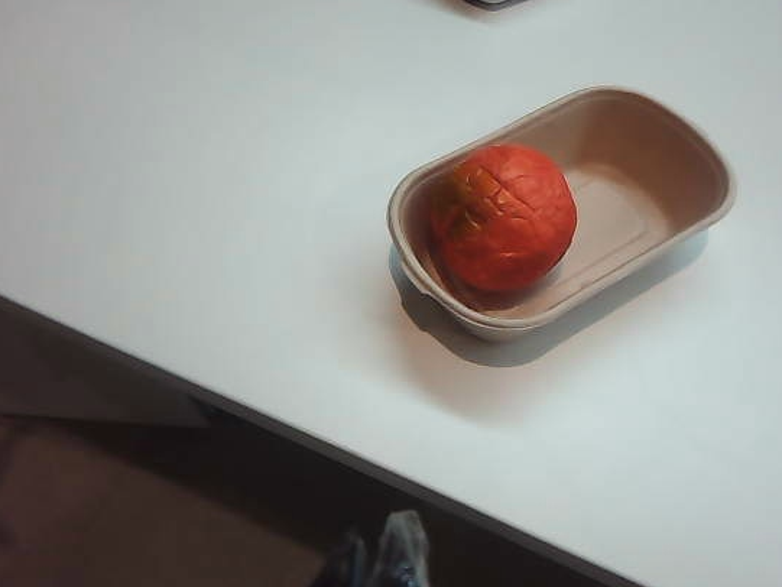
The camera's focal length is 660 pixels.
[INFO] the orange at (503, 217) width, estimated: 0.089 m.
[INFO] the orange at (503, 217) depth estimate: 0.310 m.
[INFO] depth to the lunchbox at (672, 145): 0.385 m.
